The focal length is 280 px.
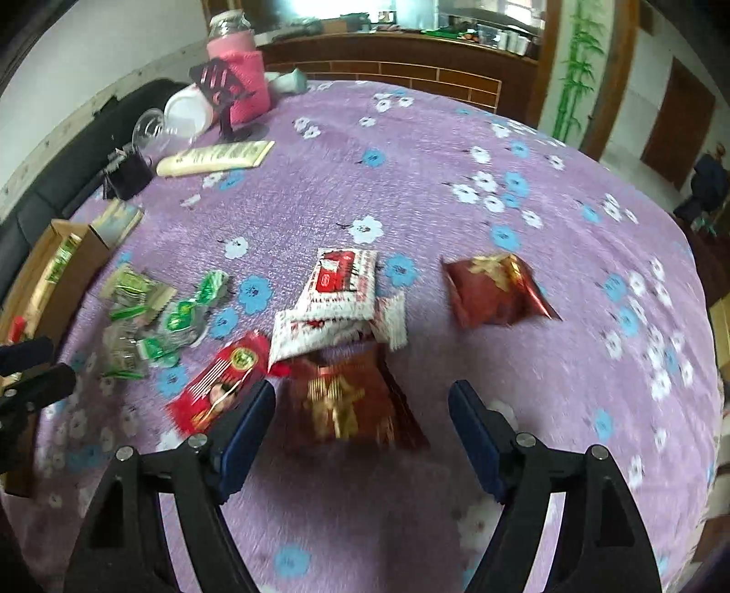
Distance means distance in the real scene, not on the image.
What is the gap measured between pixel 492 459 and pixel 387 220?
0.16m

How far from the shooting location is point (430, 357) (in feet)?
0.44

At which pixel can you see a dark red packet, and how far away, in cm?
(351, 402), 9.8 cm

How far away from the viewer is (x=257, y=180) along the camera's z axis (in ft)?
0.71

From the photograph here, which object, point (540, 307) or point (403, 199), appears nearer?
point (540, 307)

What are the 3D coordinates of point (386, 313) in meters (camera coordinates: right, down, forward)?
(0.012, 0.003, 0.135)

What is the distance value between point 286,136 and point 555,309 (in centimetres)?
30.2

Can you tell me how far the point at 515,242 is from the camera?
0.564 feet

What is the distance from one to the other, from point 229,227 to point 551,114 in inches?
41.71

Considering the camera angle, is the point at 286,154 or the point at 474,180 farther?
the point at 286,154

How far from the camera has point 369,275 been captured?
0.14 meters

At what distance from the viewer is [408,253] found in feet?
0.55

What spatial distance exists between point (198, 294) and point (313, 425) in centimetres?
10.4

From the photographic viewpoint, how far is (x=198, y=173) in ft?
0.78

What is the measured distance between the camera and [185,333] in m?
0.14

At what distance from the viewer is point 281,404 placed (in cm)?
12.5

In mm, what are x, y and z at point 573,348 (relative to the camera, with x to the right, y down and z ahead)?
(125, 24, 130)

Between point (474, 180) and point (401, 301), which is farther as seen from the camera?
point (474, 180)
